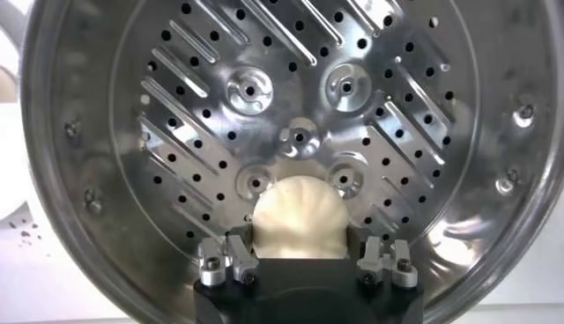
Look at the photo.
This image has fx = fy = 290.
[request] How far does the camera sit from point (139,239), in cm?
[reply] About 21.9 centimeters
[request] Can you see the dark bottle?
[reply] Nope
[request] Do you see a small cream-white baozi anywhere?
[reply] Yep
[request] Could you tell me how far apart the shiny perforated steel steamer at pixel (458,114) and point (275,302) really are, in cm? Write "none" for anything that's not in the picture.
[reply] About 19.8 centimeters
